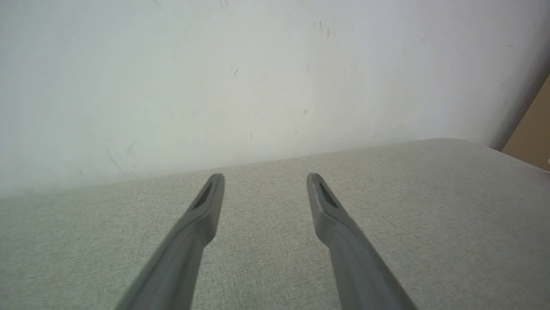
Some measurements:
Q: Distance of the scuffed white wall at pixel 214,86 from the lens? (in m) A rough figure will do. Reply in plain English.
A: The scuffed white wall at pixel 214,86 is at a depth of 0.39 metres.
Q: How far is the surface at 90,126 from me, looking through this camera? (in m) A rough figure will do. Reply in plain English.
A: In camera coordinates, the surface at 90,126 has a depth of 0.35 metres.
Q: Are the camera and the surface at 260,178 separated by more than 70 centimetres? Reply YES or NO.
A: NO
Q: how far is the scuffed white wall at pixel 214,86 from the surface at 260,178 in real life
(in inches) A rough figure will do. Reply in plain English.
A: The distance from the surface at 260,178 to the scuffed white wall at pixel 214,86 is 8 inches.
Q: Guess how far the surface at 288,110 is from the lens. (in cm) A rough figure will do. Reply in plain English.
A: The camera is separated from the surface at 288,110 by 46 centimetres.
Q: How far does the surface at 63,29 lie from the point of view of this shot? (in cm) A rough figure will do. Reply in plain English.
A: The surface at 63,29 sits 28 centimetres from the camera.
